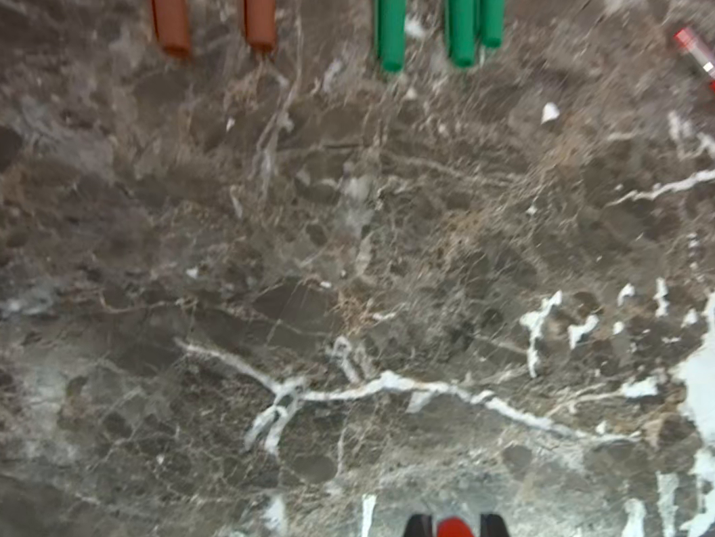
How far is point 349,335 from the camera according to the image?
212 millimetres

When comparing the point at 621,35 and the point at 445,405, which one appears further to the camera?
the point at 621,35

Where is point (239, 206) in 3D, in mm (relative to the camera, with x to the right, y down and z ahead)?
(-47, -24, 211)

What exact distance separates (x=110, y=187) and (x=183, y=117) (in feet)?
0.126

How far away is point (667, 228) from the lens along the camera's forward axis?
234mm

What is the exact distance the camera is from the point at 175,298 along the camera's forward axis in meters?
0.206

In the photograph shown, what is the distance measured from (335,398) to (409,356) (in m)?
0.038

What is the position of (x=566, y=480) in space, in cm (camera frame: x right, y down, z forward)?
(10.8, 10.3, 21.7)

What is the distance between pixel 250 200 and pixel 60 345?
0.284ft

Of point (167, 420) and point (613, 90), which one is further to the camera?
point (613, 90)

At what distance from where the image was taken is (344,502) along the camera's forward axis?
206 millimetres

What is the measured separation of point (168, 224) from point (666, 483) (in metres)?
0.279

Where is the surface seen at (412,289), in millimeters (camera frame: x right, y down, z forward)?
(27, 10, 216)

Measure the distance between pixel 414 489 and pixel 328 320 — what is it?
8.4cm

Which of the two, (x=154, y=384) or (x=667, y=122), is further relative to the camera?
(x=667, y=122)

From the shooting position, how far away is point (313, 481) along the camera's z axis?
8.09 inches

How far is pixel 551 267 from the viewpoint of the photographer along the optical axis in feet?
0.737

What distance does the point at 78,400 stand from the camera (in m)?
0.200

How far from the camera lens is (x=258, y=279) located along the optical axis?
0.210m

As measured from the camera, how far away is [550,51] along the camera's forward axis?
23.4 cm

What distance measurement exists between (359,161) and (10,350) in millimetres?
149
